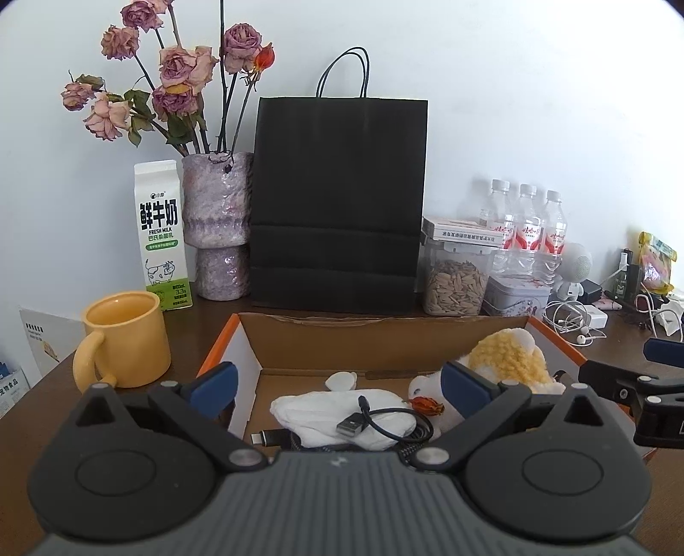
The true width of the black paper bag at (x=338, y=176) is 25 centimetres.
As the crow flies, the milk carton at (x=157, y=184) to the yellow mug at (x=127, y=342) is 25 centimetres.
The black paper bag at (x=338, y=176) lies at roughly 44 centimetres from the camera.
